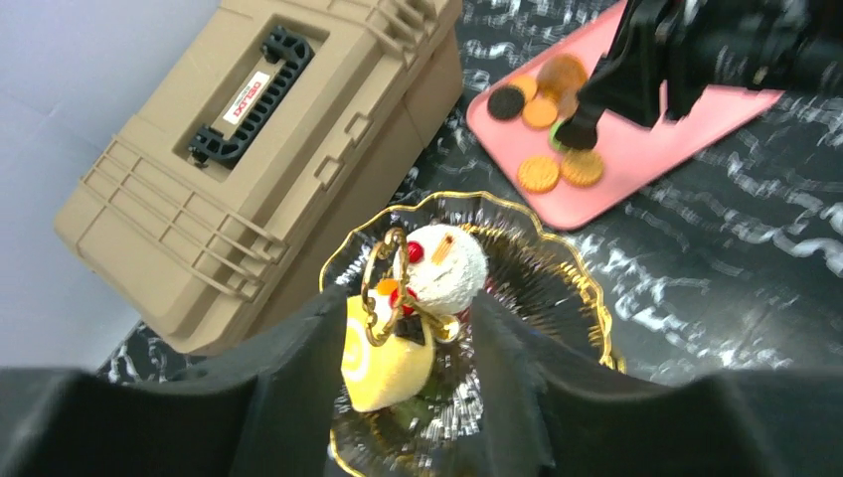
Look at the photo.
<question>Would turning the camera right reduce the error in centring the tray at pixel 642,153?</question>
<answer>Yes</answer>
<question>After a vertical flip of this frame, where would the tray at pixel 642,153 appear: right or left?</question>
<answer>Right</answer>
